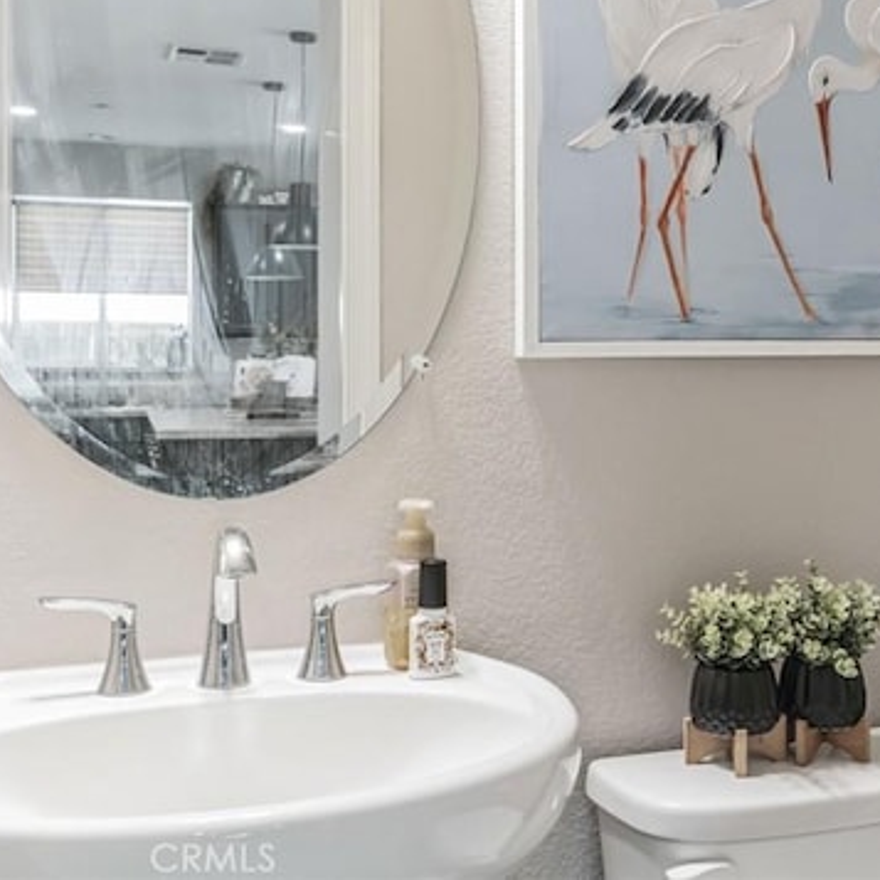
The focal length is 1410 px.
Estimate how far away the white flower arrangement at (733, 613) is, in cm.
152.1
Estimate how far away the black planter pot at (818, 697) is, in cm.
154.4
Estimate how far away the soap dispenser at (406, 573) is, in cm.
149.2
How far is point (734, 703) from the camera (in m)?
1.517
